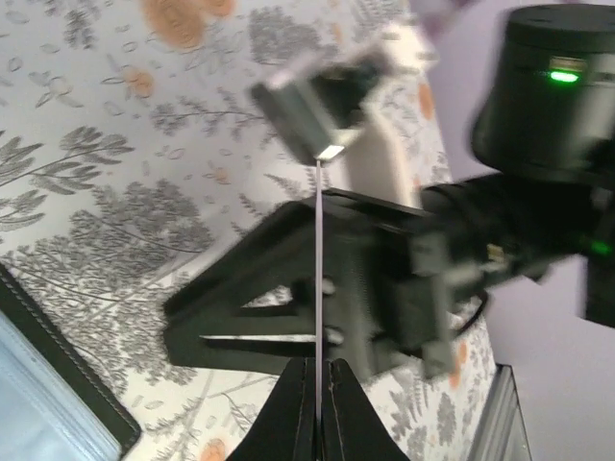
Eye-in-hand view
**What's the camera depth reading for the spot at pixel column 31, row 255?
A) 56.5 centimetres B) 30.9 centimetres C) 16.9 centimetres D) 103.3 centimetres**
C)

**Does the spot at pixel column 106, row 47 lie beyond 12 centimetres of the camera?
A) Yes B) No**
A)

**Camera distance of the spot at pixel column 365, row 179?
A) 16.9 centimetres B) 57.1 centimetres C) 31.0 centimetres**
A)

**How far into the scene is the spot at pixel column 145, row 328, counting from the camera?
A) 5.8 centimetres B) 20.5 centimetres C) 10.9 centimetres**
B)

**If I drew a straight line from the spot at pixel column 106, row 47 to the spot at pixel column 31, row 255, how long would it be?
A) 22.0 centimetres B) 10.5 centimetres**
B)

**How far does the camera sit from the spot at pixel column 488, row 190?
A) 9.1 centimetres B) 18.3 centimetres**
B)

